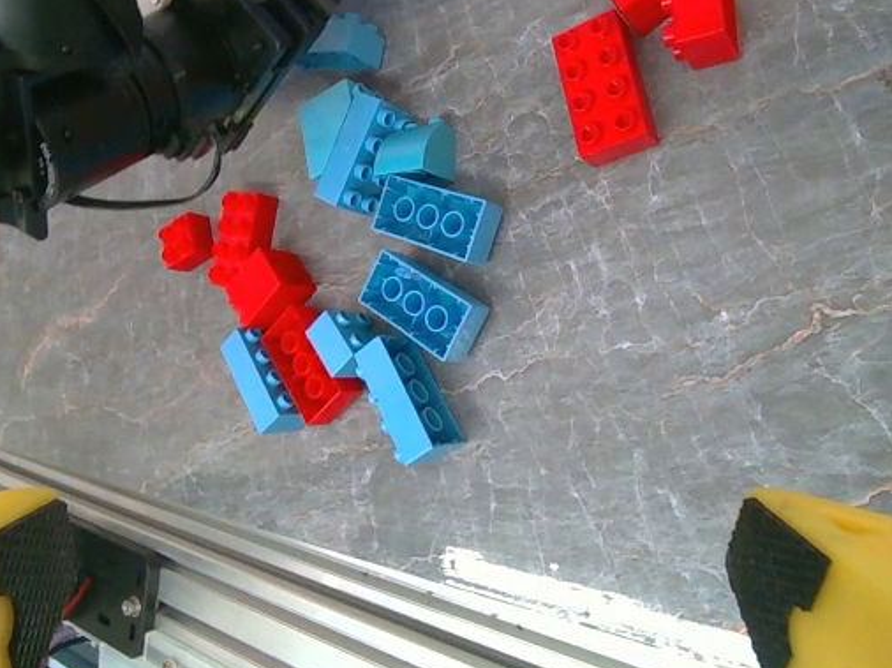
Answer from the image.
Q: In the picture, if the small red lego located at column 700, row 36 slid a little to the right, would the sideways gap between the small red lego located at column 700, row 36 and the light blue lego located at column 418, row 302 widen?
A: Yes.
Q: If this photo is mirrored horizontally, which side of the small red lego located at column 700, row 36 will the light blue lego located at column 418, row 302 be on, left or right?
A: Right.
